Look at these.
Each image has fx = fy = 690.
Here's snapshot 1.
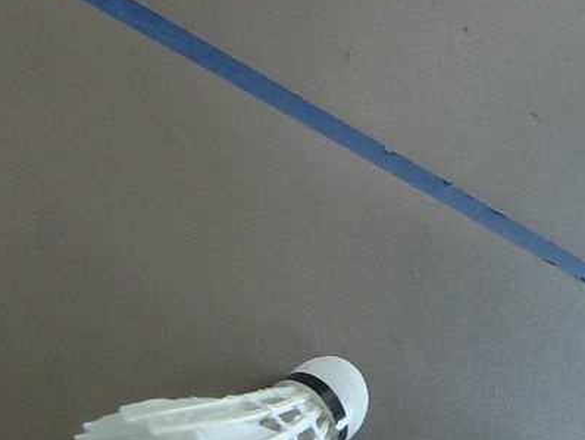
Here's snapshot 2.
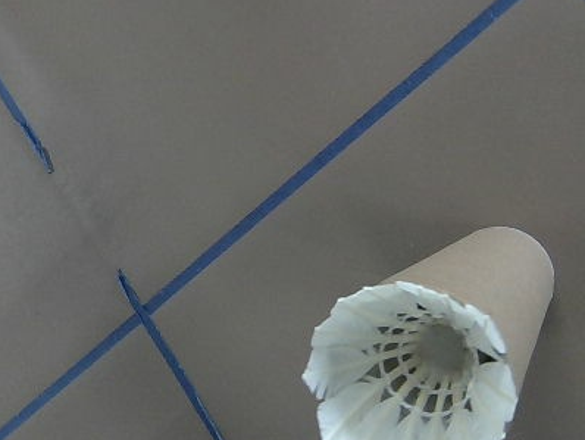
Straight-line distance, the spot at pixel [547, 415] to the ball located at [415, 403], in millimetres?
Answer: 212
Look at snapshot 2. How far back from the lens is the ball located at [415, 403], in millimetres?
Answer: 263
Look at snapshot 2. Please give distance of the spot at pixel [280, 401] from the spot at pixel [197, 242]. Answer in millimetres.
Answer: 133
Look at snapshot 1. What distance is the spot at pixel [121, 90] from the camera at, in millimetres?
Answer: 226
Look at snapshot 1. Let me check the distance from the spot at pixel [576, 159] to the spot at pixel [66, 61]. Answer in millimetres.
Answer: 242
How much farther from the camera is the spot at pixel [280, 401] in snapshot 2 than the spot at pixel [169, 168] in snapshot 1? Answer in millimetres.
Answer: 284
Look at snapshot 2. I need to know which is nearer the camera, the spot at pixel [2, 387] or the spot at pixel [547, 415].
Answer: spot at pixel [547, 415]
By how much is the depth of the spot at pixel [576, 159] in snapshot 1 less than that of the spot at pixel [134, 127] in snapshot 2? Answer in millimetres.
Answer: 211
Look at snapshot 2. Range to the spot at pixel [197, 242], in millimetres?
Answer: 531
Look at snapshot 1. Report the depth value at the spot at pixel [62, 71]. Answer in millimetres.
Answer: 218
